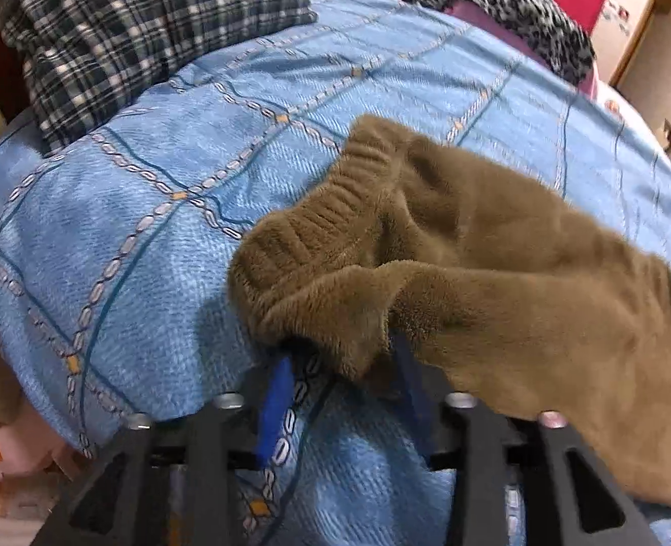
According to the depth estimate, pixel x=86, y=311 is 12.6 cm from the camera.
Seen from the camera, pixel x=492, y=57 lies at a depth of 41.9 cm.
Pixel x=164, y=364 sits 12.7 cm from the camera.
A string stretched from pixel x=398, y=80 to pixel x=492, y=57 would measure 28.7 cm.
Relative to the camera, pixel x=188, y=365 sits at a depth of 13.0 cm.
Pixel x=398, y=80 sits 31.6 cm from the camera.
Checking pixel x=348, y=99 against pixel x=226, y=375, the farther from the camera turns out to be pixel x=348, y=99.
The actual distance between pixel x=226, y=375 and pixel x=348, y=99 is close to 27.1 cm.
